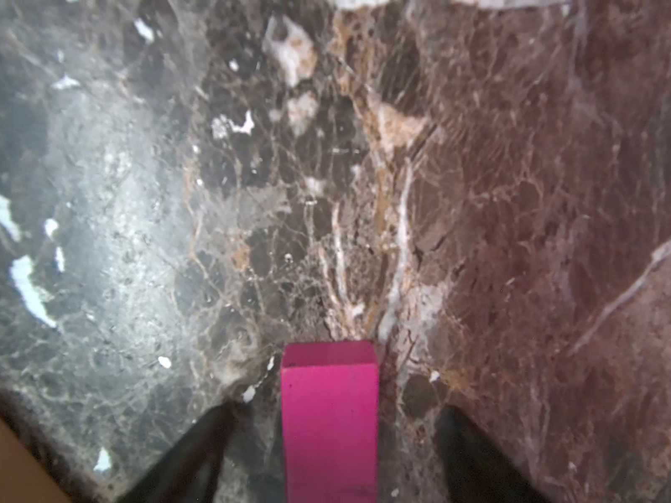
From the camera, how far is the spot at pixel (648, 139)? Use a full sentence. The spot at pixel (648, 139) lies at roughly 0.095 m from the camera.
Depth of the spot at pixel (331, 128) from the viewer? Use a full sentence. The spot at pixel (331, 128) lies at roughly 0.085 m from the camera.
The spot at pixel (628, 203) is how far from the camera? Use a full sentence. The depth of the spot at pixel (628, 203) is 0.098 m.
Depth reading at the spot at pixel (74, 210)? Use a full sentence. In this image, the depth of the spot at pixel (74, 210) is roughly 0.082 m.
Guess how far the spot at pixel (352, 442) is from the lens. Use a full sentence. The spot at pixel (352, 442) appears at a camera distance of 0.085 m.
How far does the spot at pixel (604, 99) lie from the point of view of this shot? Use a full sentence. The spot at pixel (604, 99) lies at roughly 0.092 m from the camera.
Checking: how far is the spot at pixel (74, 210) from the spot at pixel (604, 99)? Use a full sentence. The spot at pixel (74, 210) and the spot at pixel (604, 99) are 0.165 m apart.
